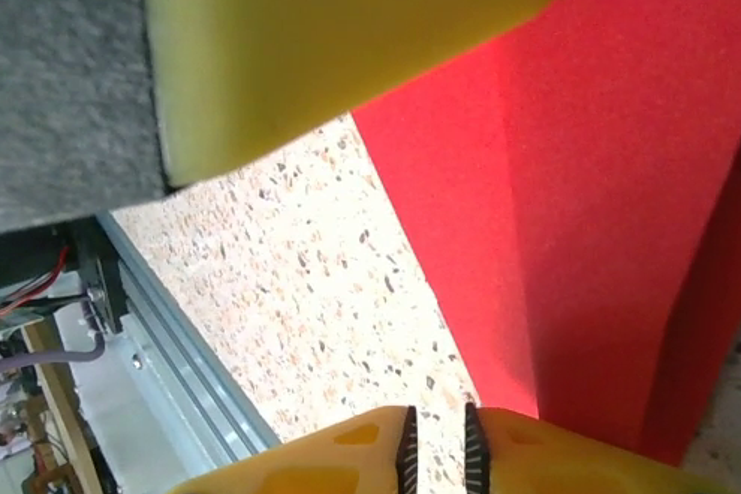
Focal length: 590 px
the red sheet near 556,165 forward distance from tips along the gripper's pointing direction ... 0.8 cm
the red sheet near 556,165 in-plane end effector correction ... right 1.5 cm and up 4.3 cm
